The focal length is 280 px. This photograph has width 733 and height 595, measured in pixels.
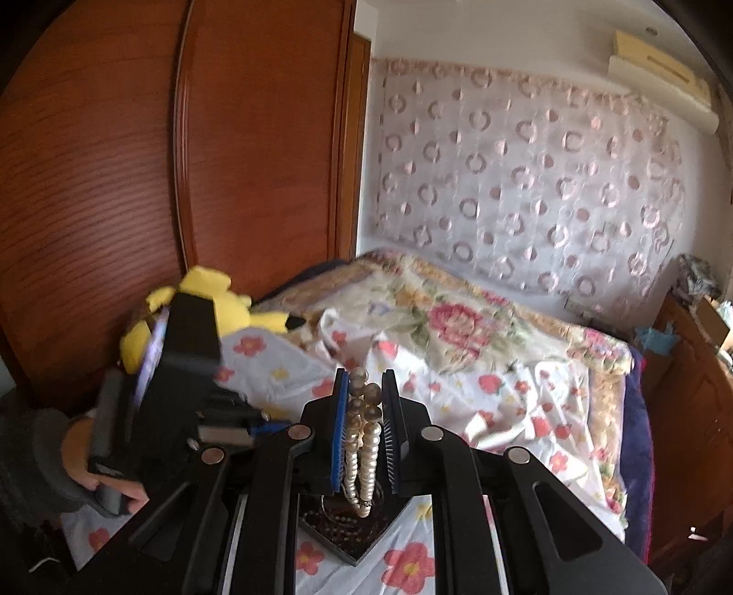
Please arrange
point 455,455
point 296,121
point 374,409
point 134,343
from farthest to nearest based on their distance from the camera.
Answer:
point 296,121, point 134,343, point 374,409, point 455,455

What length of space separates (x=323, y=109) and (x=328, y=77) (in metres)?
0.16

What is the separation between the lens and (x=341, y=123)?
1.05 m

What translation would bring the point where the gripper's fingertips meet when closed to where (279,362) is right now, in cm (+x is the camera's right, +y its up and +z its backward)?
(-13.2, -4.6, -28.2)

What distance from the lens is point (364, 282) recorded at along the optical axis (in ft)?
3.77

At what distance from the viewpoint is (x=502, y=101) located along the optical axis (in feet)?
4.23

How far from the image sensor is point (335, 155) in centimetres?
111.5

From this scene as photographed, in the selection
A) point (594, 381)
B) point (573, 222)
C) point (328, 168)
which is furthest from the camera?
point (573, 222)

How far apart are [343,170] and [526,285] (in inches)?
56.11

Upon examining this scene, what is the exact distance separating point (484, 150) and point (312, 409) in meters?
1.96

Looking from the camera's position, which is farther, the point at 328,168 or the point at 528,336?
the point at 328,168

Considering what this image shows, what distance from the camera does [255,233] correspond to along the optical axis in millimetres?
957

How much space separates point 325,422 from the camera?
87 millimetres

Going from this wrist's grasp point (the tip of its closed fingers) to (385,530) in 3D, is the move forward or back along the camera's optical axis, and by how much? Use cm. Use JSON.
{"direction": "forward", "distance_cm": 8.0}

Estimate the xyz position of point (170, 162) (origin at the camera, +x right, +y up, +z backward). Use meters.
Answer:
(-0.576, 0.433, -0.603)

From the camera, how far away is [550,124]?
1183mm

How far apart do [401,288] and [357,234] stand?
1367 mm

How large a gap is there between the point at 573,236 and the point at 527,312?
847 millimetres

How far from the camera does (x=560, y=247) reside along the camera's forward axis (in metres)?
1.50

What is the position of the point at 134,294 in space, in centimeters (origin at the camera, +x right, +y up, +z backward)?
(-71.1, 4.2, -65.2)

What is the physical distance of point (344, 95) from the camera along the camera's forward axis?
97.3 cm

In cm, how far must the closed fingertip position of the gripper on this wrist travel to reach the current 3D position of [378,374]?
55.4

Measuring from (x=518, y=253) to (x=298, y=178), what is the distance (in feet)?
4.84

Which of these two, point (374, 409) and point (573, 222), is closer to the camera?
point (374, 409)

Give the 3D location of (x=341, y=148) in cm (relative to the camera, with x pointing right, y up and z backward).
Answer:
(-10.7, 71.7, -111.8)

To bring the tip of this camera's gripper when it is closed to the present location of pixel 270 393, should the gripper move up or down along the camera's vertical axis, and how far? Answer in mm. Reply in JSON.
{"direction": "down", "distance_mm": 80}
